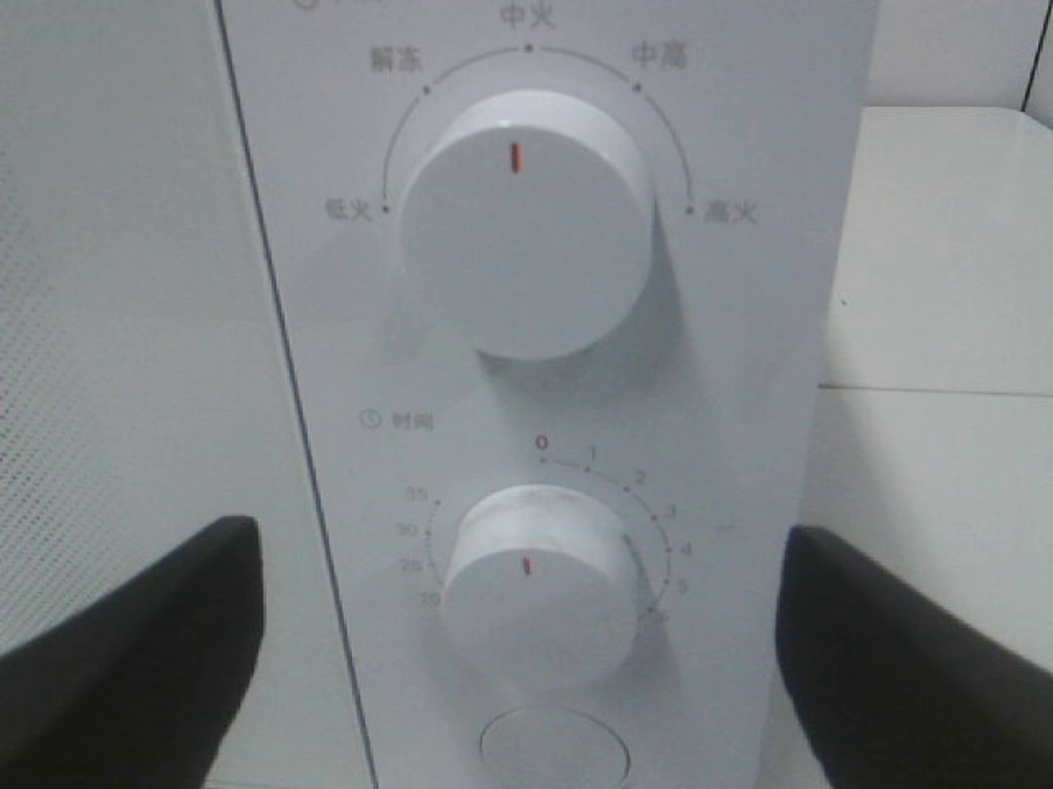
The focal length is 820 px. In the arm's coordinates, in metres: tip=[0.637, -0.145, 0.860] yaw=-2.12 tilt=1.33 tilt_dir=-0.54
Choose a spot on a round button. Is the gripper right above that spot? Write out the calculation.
Round button: at (553, 748)
Where the gripper would land: below the image
Error right in the image ≈ 0.007 m
Error up in the image ≈ 0.025 m
Image right, in the arm's axes = (cos(yaw), sin(yaw)) = (cos(-2.12), sin(-2.12)) = (-0.522, -0.853)
Image up, in the arm's axes = (-sin(yaw), cos(yaw)) = (0.853, -0.522)
Move = error right × image right + error up × image up = 0.007 × (-0.522, -0.853) + 0.025 × (0.853, -0.522) = (0.018, -0.019) m
New position = tip + move = (0.637, -0.145) + (0.018, -0.019) = (0.655, -0.164) m
Distance to move = √(0.018² + (-0.019)²) = 0.026 m
Lined up (within 0.02 m)? 0.026 ≥ 0.02, so no
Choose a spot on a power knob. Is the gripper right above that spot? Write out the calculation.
Power knob: at (522, 221)
Where the gripper would land: below the image
Error right in the image ≈ -0.001 m
Error up in the image ≈ 0.022 m
Image right, in the arm's axes = (cos(yaw), sin(yaw)) = (cos(-2.12), sin(-2.12)) = (-0.522, -0.853)
Image up, in the arm's axes = (-sin(yaw), cos(yaw)) = (0.853, -0.522)
Move = error right × image right + error up × image up = -0.001 × (-0.522, -0.853) + 0.022 × (0.853, -0.522) = (0.019, -0.011) m
New position = tip + move = (0.637, -0.145) + (0.019, -0.011) = (0.656, -0.156) m
Distance to move = √(0.019² + (-0.011)²) = 0.022 m
Lined up (within 0.02 m)? 0.022 ≥ 0.02, so no
